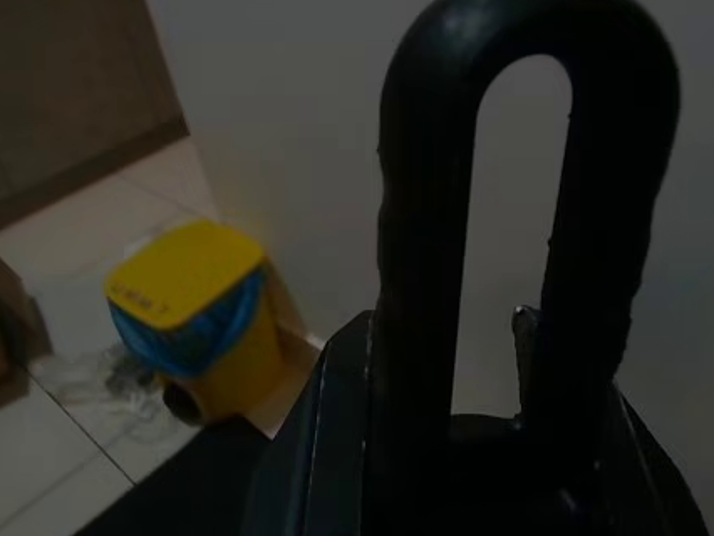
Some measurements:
**Are the camera and the surface at 579,173 separated by more than 6 inches? Answer in JSON.**
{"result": false}

**Distance from camera to the surface at 626,528: does it exceed 4 inches? Answer in JSON.**
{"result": false}

**Figure out whether the surface at 72,404 or the surface at 446,166 is nearer the camera. Answer in JSON.**
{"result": "surface at 446,166"}

**The surface at 87,409 or the surface at 391,193: which one is nearer the camera? Answer in JSON.**
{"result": "surface at 391,193"}

